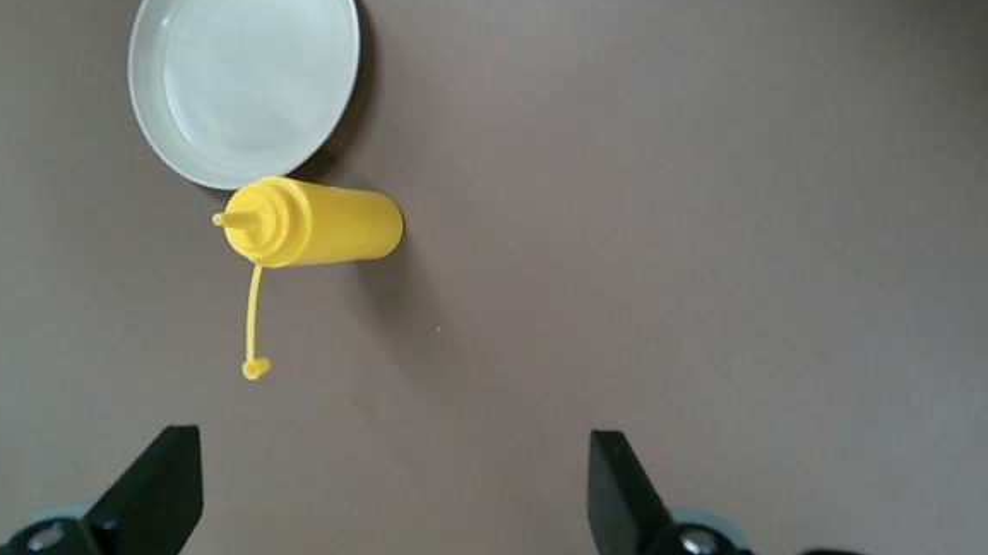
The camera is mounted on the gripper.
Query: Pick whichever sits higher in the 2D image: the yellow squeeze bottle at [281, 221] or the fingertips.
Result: The yellow squeeze bottle at [281, 221]
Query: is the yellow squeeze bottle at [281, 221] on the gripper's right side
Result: Nope
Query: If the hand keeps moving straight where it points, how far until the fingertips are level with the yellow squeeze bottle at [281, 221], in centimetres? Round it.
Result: 17 cm
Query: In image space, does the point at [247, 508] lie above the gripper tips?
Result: Nope
